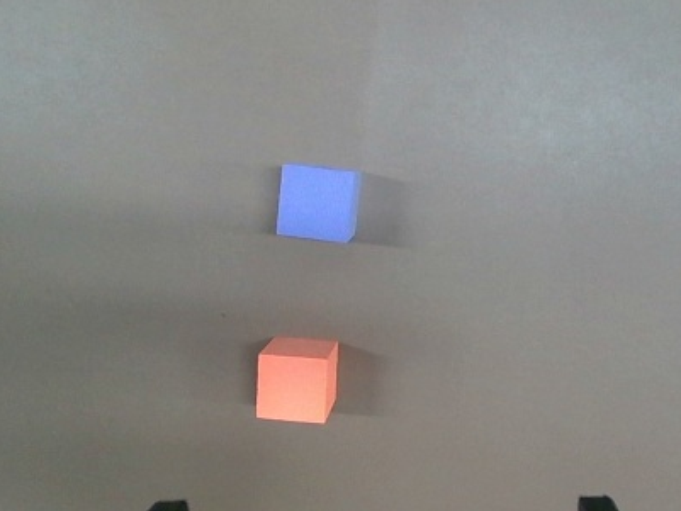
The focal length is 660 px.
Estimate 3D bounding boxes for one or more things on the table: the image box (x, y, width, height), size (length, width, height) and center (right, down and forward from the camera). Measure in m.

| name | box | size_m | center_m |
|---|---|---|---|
| orange cube | [256, 336, 82, 87] | [0.069, 0.065, 0.058] | [-0.034, 0.109, 0.612] |

